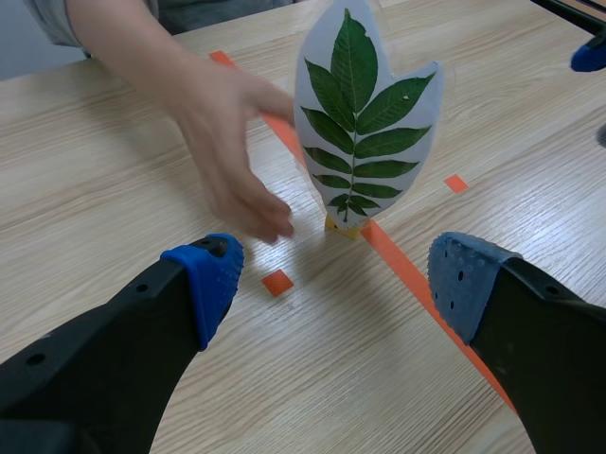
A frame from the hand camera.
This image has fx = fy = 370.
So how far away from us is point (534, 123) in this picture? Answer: 42.5cm
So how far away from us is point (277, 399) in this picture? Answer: 26.7cm
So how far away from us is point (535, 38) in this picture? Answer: 51.2cm
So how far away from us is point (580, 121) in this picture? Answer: 43.0cm
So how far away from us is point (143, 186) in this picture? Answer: 35.9cm
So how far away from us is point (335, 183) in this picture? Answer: 25.5cm
